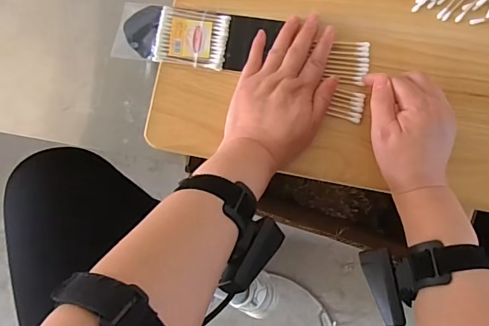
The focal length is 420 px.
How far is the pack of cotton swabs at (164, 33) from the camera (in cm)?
45.2
